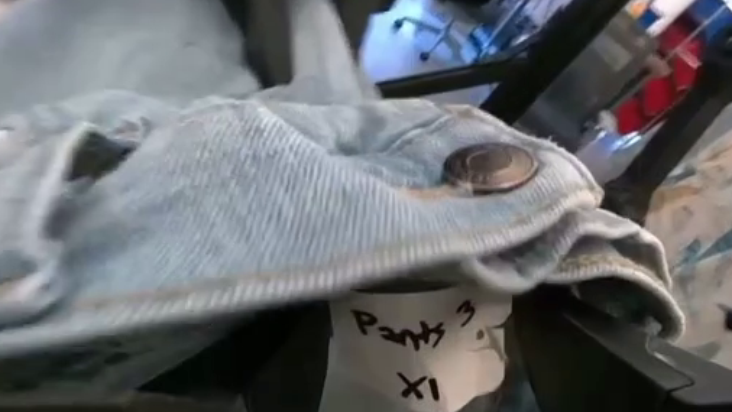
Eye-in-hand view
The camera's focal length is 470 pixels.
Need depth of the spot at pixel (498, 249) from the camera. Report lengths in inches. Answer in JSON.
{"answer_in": 2.7}

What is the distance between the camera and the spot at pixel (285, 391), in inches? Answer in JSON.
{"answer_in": 2.8}

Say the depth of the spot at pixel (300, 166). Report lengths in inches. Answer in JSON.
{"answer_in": 2.9}

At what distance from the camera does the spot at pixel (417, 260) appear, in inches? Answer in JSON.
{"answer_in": 2.6}

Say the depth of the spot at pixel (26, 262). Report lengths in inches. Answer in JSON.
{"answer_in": 2.7}

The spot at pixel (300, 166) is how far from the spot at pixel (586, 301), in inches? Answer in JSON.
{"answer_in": 2.2}

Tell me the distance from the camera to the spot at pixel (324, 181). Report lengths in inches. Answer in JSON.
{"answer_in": 2.8}

